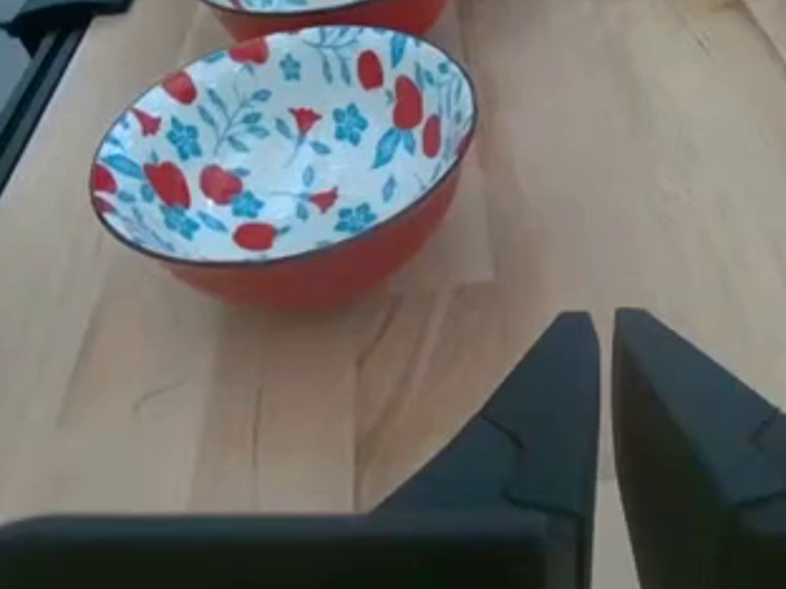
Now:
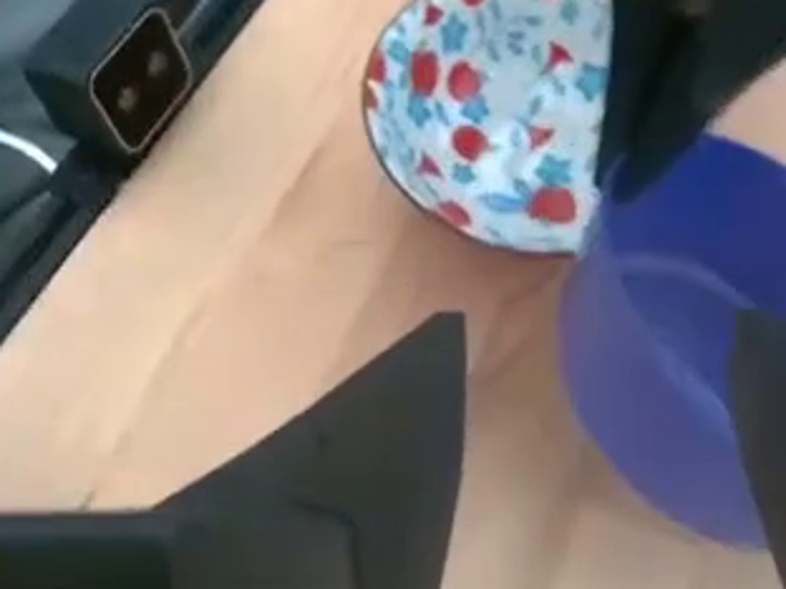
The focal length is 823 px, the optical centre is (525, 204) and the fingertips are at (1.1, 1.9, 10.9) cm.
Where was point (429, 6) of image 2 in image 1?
[140, 115]
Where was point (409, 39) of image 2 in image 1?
[132, 151]
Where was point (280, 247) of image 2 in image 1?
[85, 428]
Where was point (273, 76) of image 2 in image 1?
[13, 290]
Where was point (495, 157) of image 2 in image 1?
[288, 235]
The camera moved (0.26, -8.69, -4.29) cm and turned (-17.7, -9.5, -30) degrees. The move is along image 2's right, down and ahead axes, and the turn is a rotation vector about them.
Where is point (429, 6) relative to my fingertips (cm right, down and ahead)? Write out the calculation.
Match in image 1: (140, 115)
Lens distortion: small
With the camera's turn undone = (140, 115) rotated by (17.7, 9.5, 30) degrees = (424, -300)
Shift in y = -300 - 6 = -306 px
Pixels from centre = -300 - 204 = -504 px
Depth = (focal length · move down - pixels from centre · move ahead) / shift = (823 · (-8.69) - (-504) · (-4.29)) / (-306) = (-7151.87 - 2162.16) / (-306) = -9314.03 / (-306) = 30.4 cm
Right of the camera = (x - centre x) · depth / focal length = (429 - 525) · 30.4 / 823 = -3.5 cm
Down from the camera = (y - centre y) · depth / focal length = (6 - 204) · 30.4 / 823 = -7.3 cm
From the fingertips = (right, down, depth) - fingertips = (-3.5, -7.3, 30.4) - (1.1, 1.9, 10.9) = (-4.6, -9.2, 19.5) cm
Between the fingers? no
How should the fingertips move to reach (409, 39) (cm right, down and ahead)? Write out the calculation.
Match in image 1: (132, 151)
Lens distortion: small
With the camera's turn undone = (132, 151) rotated by (17.7, 9.5, 30) degrees = (400, -266)
Shift in y = -266 - 39 = -305 px
Pixels from centre = -266 - 204 = -470 px
Depth = (focal length · move down - pixels from centre · move ahead) / shift = (823 · (-8.69) - (-470) · (-4.29)) / (-305) = (-7151.87 - 2016.3) / (-305) = -9168.17 / (-305) = 30.1 cm
Right of the camera = (x - centre x) · depth / focal length = (409 - 525) · 30.1 / 823 = -4.2 cm
Down from the camera = (y - centre y) · depth / focal length = (39 - 204) · 30.1 / 823 = -6.0 cm
From the fingertips = (right, down, depth) - fingertips = (-4.2, -6.0, 30.1) - (1.1, 1.9, 10.9) = (-5.3, -7.9, 19.2) cm
Between the fingers? no
